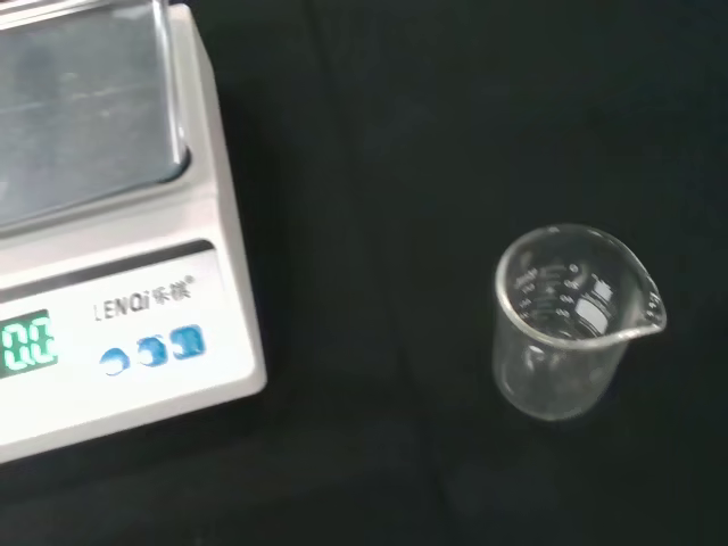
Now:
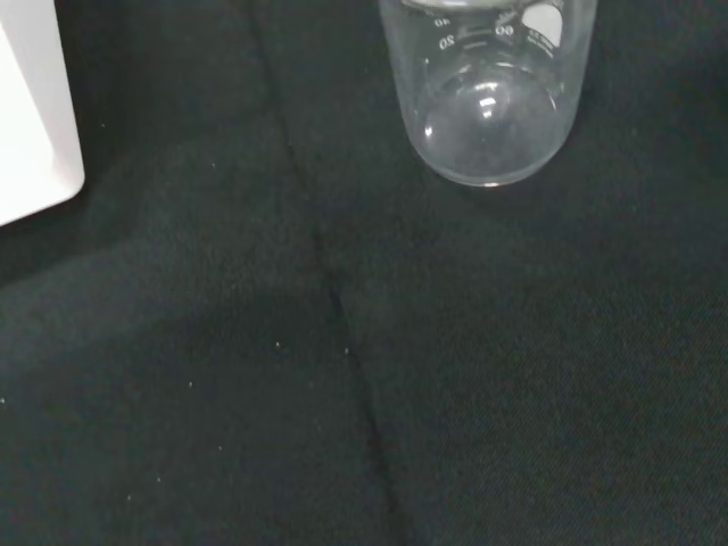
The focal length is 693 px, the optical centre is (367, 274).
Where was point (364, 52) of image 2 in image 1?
[459, 309]
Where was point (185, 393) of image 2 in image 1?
[335, 544]
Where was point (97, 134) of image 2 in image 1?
[272, 345]
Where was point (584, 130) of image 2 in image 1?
[608, 385]
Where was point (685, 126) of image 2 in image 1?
[674, 392]
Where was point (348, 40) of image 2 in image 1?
[448, 299]
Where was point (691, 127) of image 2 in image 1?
[677, 393]
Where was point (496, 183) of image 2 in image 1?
[550, 416]
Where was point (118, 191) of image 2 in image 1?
[287, 389]
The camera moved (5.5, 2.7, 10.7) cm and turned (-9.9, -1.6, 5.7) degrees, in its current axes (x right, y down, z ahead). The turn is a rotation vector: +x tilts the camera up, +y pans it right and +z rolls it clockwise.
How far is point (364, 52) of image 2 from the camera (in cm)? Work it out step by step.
Same point in image 1: (459, 309)
Lens distortion: small
With the camera's turn undone = (459, 309) rotated by (9.9, 1.6, -5.7) degrees = (477, 178)
Shift in y = 178 - 52 = 126 px
Pixels from centre = 178 - 274 = -96 px
Depth = (focal length * move down - pixels from centre * move ahead) / shift = (693 * 2.7 - (-96) * 10.7) / 126 = (1871.1 - (-1027.2)) / 126 = 2898.3 / 126 = 23.0 cm
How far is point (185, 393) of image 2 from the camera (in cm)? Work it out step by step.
Same point in image 1: (335, 544)
Lens distortion: small
With the camera's turn undone = (335, 544) rotated by (9.9, 1.6, -5.7) degrees = (375, 414)
Shift in x = 375 - 185 = 190 px
Pixels from centre = 375 - 367 = 8 px
Depth = (focal length * move right - pixels from centre * move ahead) / shift = (693 * 5.5 - 8 * 10.7) / 190 = (3811.5 - 85.6) / 190 = 3725.9 / 190 = 19.6 cm
